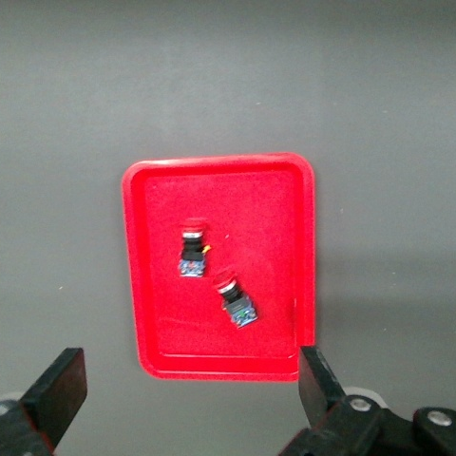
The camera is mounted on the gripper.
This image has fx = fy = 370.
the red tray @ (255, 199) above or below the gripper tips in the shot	Above.
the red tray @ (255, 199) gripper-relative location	6.5 cm right, then 7.6 cm up, then 37.3 cm forward.
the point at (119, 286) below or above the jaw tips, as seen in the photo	Above.
